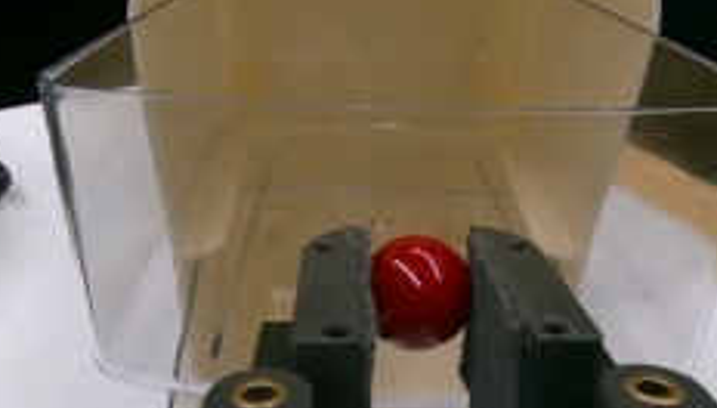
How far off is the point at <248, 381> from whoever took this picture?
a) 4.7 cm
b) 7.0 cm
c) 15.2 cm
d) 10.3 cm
b)
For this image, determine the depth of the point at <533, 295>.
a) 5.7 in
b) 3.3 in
b)
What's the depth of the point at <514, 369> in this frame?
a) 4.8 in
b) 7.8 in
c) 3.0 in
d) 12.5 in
c)
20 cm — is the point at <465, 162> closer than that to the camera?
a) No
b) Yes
b)
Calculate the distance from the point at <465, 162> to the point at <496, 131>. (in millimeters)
9 mm
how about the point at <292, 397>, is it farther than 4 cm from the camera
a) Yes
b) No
a)
